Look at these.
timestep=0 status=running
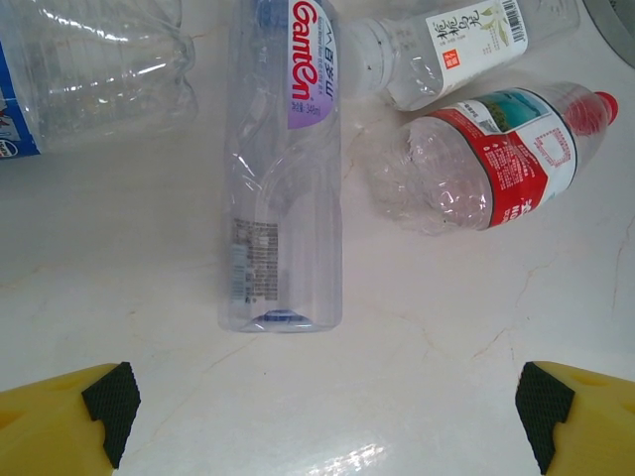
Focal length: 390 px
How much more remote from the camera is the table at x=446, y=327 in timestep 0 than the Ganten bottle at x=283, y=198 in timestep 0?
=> ~8.2 cm
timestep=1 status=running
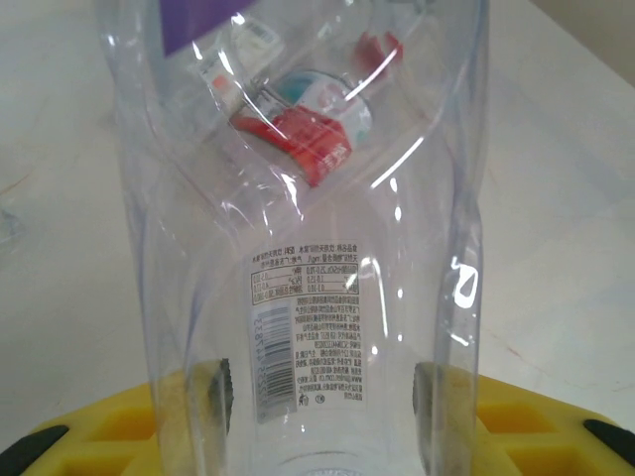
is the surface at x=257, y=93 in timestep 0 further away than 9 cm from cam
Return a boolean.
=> true
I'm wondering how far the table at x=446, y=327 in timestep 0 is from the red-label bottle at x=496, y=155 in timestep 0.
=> ~11.0 cm
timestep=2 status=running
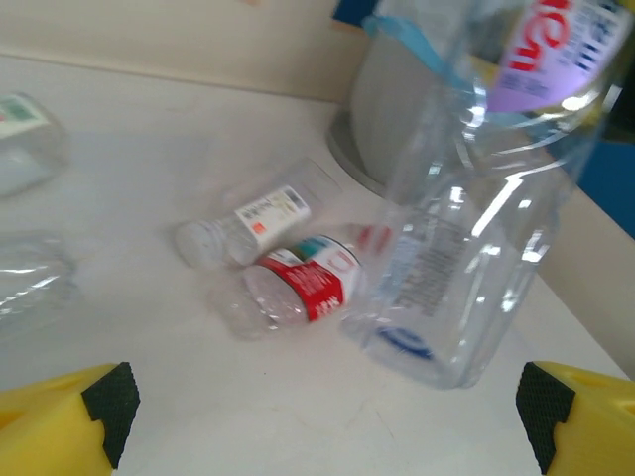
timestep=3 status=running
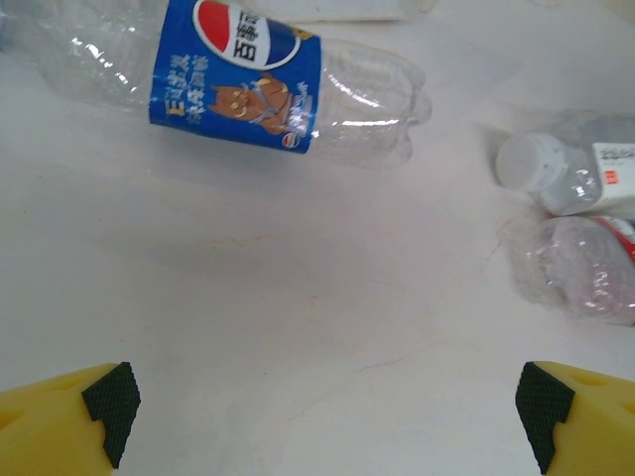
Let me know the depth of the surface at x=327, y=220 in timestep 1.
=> ~29.2 cm
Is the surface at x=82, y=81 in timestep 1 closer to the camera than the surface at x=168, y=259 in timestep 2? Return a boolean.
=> true
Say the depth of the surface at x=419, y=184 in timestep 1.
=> ~32.8 cm
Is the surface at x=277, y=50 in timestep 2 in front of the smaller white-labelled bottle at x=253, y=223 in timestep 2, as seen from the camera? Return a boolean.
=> false
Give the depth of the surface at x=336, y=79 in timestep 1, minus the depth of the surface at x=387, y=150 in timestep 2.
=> -23.7 cm
